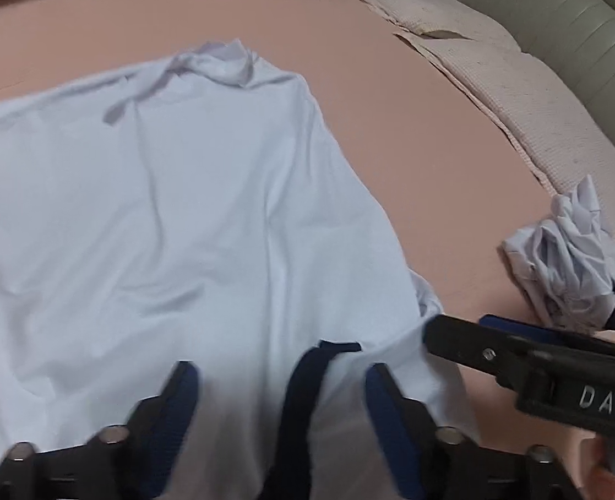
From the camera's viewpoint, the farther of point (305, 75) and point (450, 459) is point (305, 75).
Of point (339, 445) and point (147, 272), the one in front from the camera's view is point (339, 445).
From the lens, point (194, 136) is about 21.3 cm away.
